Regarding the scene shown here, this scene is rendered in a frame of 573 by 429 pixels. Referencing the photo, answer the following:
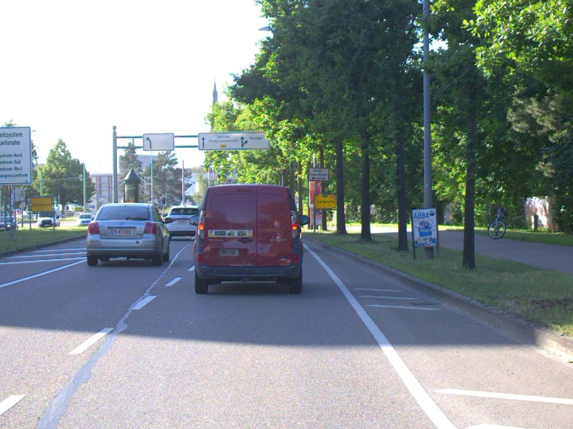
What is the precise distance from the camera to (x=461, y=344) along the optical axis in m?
15.7

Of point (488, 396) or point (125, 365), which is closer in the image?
point (488, 396)

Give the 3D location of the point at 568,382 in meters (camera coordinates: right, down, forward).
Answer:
(2.38, 1.41, 12.46)

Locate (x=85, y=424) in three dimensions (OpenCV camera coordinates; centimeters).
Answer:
(-137, 142, 1004)

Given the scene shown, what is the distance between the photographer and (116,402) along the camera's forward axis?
36.6 ft

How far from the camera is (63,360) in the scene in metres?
13.9

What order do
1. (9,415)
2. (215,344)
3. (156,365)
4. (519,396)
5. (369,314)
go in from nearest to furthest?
(9,415), (519,396), (156,365), (215,344), (369,314)

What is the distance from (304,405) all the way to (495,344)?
5.05 meters

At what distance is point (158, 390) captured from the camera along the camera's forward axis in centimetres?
1180

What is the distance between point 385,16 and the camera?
36543 mm

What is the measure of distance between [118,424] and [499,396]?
318 cm

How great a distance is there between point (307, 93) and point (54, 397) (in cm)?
4874

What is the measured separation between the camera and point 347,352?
1496cm

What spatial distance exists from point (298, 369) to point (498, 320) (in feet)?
17.8

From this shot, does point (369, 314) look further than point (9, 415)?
Yes

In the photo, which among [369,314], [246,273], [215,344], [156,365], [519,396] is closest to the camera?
[519,396]

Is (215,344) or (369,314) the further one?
(369,314)

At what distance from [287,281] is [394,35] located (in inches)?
576

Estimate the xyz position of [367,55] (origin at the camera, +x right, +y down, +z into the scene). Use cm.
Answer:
(210, -414, 3854)

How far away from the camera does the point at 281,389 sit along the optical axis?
39.2 feet

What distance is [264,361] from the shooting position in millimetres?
14101

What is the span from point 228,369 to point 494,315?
6050 millimetres

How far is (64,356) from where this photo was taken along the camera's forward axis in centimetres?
1435
